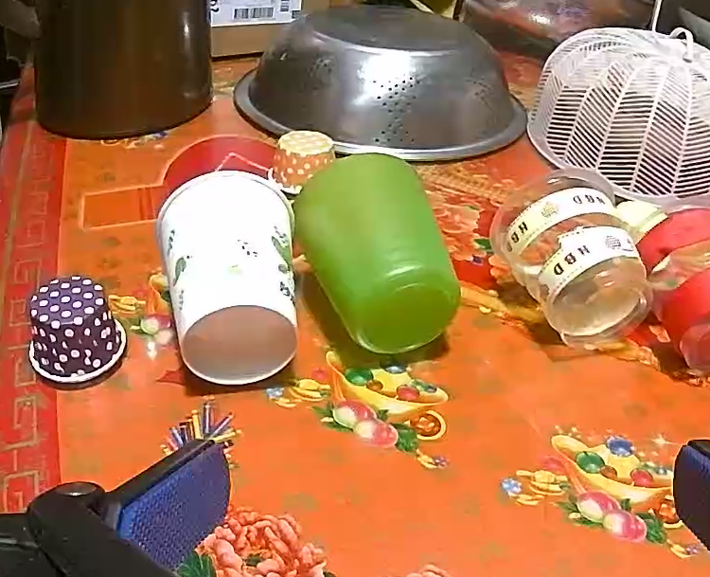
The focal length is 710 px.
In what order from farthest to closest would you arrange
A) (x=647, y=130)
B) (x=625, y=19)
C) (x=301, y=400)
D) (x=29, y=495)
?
(x=625, y=19), (x=647, y=130), (x=301, y=400), (x=29, y=495)

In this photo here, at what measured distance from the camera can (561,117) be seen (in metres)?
0.518

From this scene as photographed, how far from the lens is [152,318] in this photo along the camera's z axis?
352 millimetres

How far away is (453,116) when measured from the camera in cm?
52.4

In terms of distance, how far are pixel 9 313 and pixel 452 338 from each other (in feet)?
0.777

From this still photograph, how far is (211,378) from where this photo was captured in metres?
0.307

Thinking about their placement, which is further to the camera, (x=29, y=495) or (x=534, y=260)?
(x=534, y=260)

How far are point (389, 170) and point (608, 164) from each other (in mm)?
222

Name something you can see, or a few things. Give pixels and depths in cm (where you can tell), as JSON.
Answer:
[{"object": "white paper cup", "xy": [228, 278], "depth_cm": 29.1}, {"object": "red band", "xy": [701, 282]}, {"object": "orange table", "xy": [451, 495], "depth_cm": 27.8}, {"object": "white mesh food cover", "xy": [659, 121]}, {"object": "green plastic cup", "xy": [377, 251], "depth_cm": 31.5}, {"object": "upturned steel colander", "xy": [384, 83], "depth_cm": 51.1}]

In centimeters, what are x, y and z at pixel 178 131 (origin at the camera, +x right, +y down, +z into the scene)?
(-14.0, -12.1, 53.2)

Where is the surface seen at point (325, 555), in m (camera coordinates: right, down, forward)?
(-0.013, 0.100, 0.253)

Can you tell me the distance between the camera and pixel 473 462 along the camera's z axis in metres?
0.292

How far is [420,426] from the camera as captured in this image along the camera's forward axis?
0.308 metres

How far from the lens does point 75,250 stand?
1.300ft

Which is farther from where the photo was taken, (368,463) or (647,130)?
(647,130)

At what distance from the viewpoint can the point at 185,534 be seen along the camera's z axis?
122 mm

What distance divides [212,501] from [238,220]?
0.642 ft

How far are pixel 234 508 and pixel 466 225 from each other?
0.822ft
